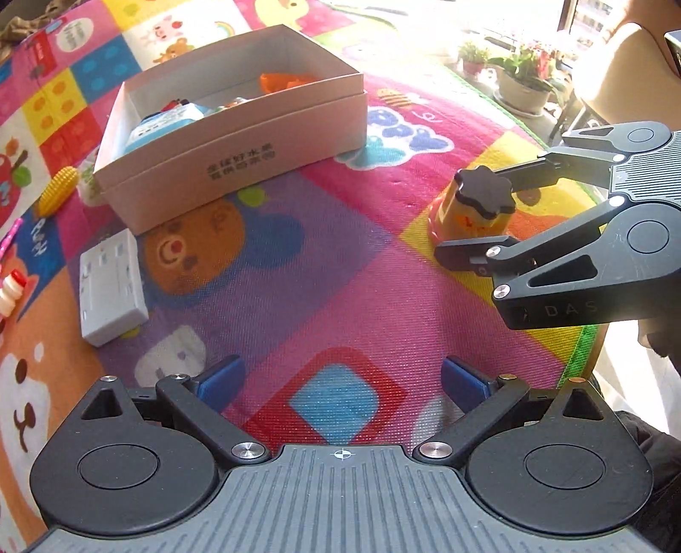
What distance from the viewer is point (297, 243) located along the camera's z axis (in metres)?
0.199

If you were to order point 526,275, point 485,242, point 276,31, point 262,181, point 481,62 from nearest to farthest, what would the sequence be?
point 526,275, point 485,242, point 262,181, point 276,31, point 481,62

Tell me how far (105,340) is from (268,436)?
122mm

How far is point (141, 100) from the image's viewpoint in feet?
0.864

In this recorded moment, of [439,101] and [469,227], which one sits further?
[439,101]

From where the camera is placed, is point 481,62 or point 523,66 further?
point 481,62

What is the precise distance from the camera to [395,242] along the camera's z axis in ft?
0.647

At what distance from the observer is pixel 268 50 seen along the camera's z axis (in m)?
0.296

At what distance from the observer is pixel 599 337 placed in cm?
15.6

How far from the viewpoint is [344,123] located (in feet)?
0.706

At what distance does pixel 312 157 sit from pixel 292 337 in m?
0.139

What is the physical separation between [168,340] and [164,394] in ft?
0.333

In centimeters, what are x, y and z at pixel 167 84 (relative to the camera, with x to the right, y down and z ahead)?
(-19.6, -22.1, 26.9)

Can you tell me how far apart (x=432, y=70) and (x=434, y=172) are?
0.273 metres

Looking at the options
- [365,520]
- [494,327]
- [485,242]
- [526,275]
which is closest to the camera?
[365,520]

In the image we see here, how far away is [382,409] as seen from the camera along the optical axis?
148 millimetres

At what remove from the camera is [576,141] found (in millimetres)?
134

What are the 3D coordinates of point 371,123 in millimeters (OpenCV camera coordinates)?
(27, -141, 261)

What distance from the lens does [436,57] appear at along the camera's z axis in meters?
1.381

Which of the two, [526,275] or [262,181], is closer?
[526,275]

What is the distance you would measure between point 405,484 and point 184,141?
0.679ft

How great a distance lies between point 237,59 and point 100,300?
0.302m

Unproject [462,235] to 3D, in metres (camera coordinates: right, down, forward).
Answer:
(0.070, -0.026, 0.174)
